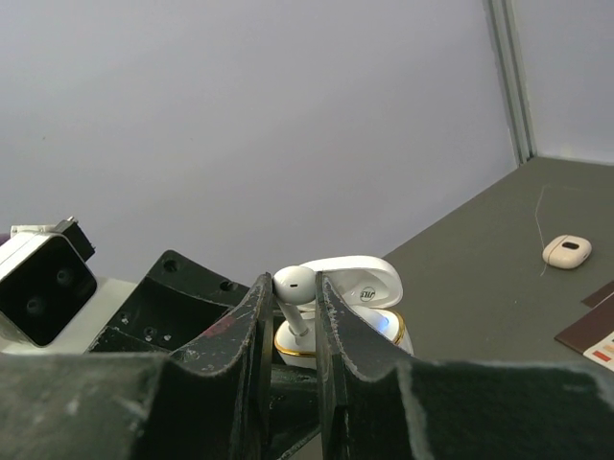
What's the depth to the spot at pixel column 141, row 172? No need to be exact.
54 cm
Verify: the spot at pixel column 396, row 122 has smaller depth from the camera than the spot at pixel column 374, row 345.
Nope
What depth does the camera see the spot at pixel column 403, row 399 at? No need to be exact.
3 cm
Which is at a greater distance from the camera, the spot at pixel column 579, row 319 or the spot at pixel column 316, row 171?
The spot at pixel column 316, row 171
